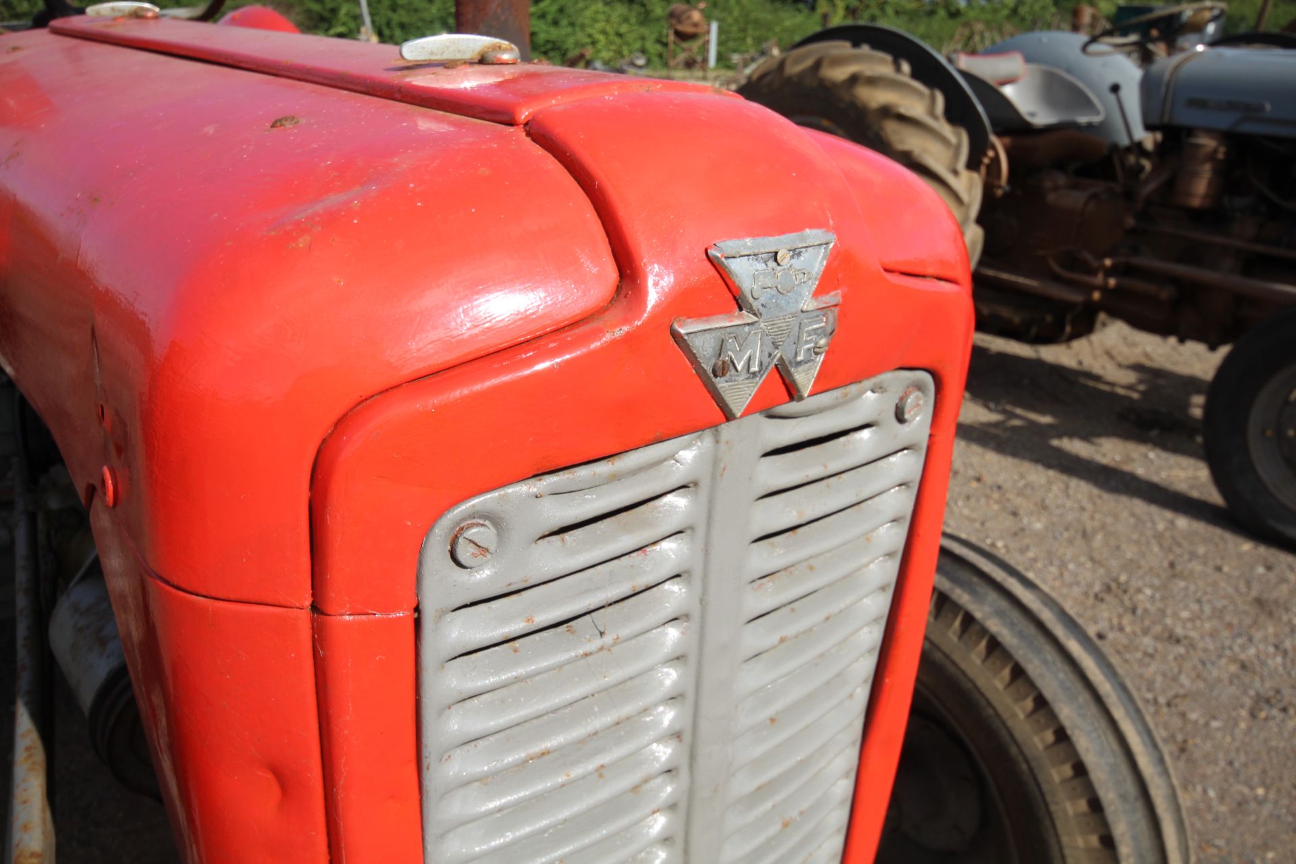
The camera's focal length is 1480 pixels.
The black rubber tyre at pixel column 875, row 117 has a width of 1.0 feet.
